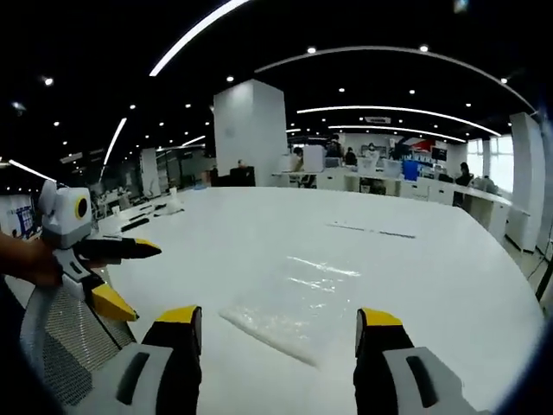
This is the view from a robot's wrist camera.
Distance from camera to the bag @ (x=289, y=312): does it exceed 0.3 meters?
No
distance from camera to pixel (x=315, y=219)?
About 0.649 meters
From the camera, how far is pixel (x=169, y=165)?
About 5.060 meters
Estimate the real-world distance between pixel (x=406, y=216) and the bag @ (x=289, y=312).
About 0.649 meters
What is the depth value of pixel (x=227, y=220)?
About 0.702 meters
